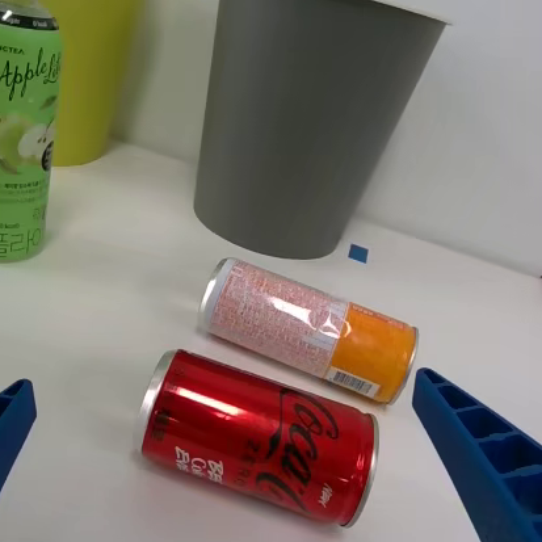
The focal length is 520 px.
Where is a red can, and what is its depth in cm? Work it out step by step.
Pixel: (260, 438)
Edges: (143, 399), (373, 477)
Apparent size = √((373 - 143)² + (477 - 399)²) = 243 px
True size ≈ 10.5 cm
Depth = focal length × true size / apparent size = 520 × 10.5 / 243 = 22.5 cm
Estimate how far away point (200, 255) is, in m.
0.447
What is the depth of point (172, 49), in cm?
60.7
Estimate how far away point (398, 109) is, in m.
0.439
